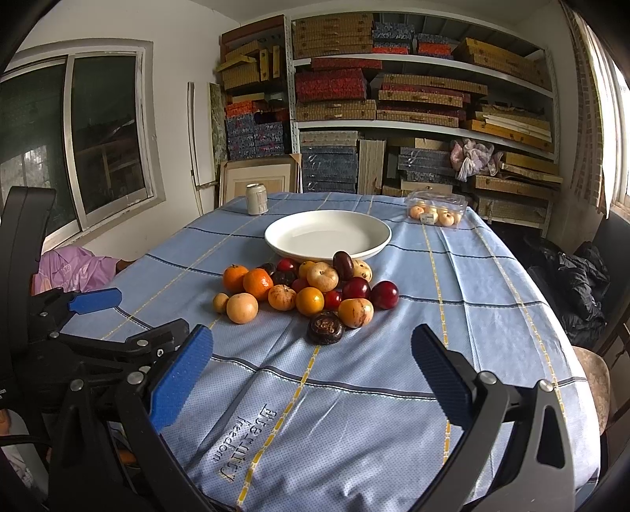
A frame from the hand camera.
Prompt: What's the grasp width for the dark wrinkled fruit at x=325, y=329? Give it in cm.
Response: 4.4 centimeters

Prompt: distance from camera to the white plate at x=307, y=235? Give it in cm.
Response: 54.0 centimeters

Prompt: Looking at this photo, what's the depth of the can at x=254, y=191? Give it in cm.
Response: 68.2 centimeters

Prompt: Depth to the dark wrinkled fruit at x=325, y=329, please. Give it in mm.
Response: 274 millimeters

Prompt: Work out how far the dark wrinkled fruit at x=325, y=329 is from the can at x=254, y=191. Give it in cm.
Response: 52.8 centimeters

